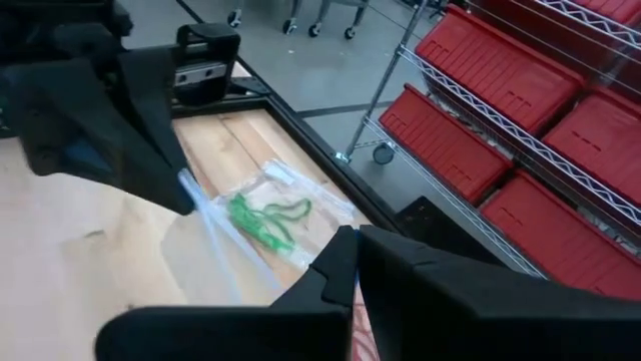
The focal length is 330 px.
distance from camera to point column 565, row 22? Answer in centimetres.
93.3 centimetres.
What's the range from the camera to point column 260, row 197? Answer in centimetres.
45.0 centimetres.
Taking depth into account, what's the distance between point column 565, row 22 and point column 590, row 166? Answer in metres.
0.424 metres.
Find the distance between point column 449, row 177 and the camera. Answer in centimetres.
128.7 centimetres.
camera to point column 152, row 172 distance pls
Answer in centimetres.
14.1 centimetres.
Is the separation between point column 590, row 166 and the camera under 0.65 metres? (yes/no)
No.
